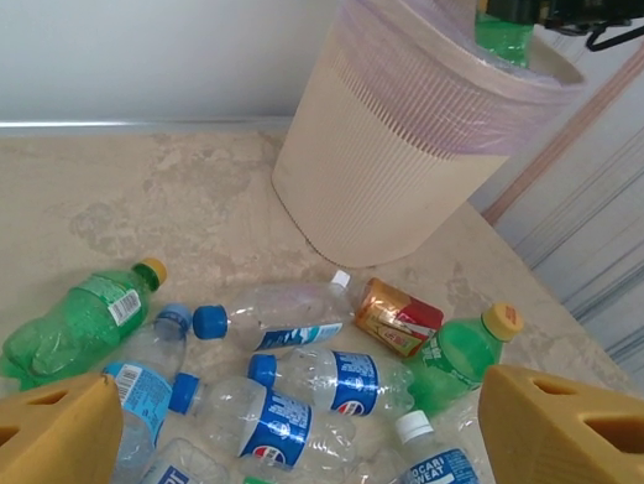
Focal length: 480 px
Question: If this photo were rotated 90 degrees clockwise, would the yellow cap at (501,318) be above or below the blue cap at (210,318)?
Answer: Below

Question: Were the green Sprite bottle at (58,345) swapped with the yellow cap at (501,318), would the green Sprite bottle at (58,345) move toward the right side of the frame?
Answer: Yes

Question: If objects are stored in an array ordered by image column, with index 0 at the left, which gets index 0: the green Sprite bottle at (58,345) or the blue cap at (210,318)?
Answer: The green Sprite bottle

